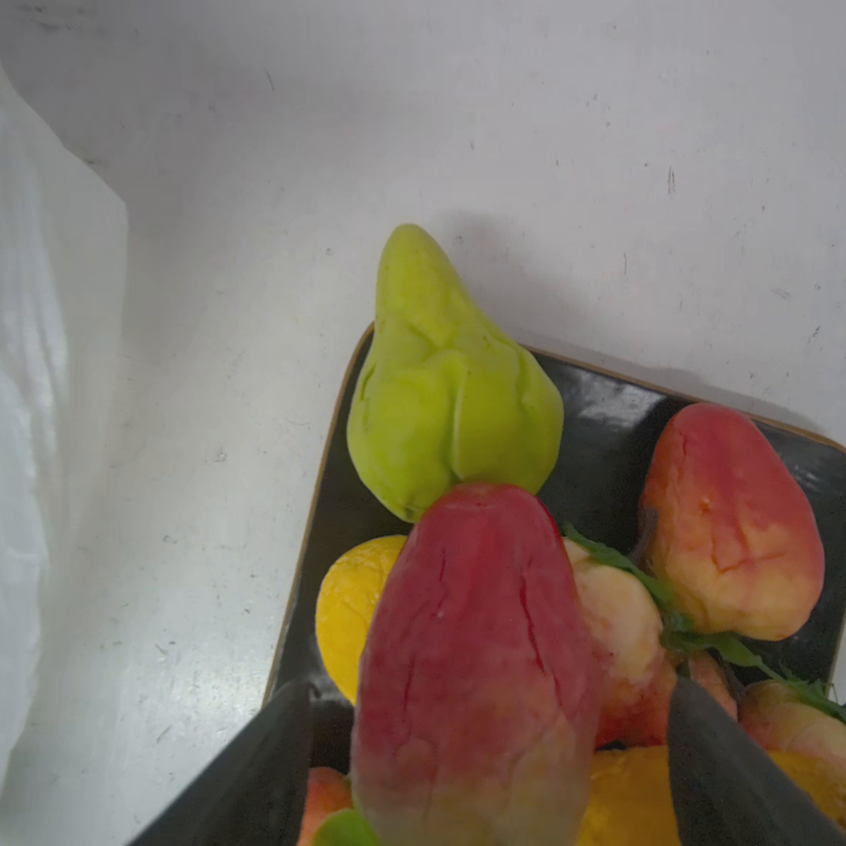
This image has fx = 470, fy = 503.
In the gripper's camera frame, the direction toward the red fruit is up.
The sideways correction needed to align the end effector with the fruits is 8.2 centimetres to the right.
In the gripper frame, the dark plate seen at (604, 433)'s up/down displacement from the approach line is 0.5 centimetres up.
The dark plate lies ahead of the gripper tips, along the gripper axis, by 10.2 centimetres.
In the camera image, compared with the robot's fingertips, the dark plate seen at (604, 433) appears higher.
